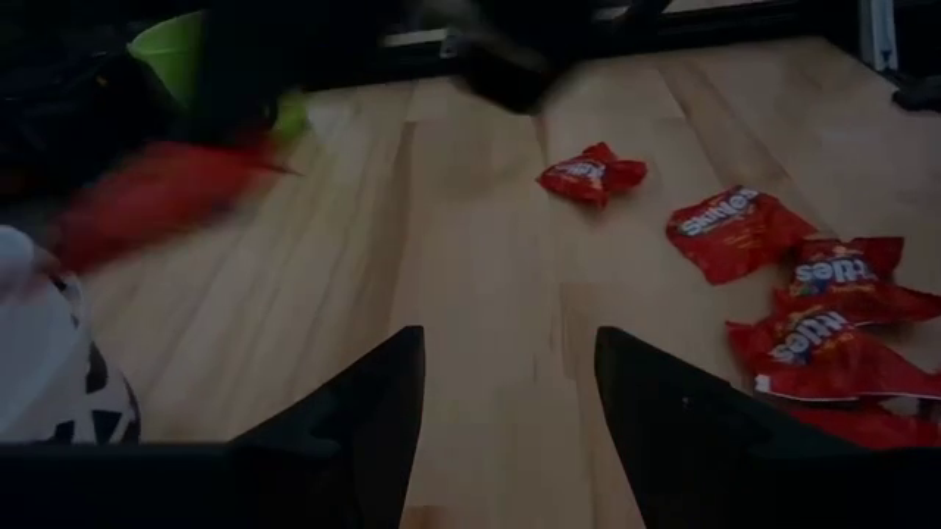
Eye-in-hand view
[INFO] lateral and vertical end effector move to the white bucket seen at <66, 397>: Left by 0.187 meters; down by 0.067 meters
[INFO] L/R offset from the fingertips to the red candy packet seen at <732, 232>: Right by 0.158 meters
[INFO] end effector to the white bucket axial: 0.076 meters
